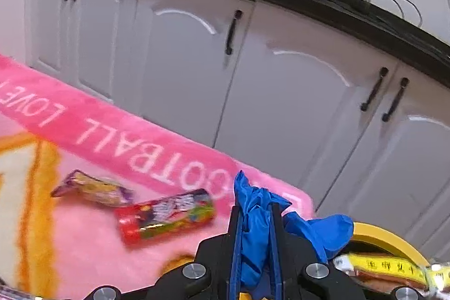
Where along the depth axis is the red snack tube at 188,210, counting from the camera?
A. 54 centimeters
B. 25 centimeters
B
is the red snack tube at 188,210 over 6 centimeters wide
A. Yes
B. No
B
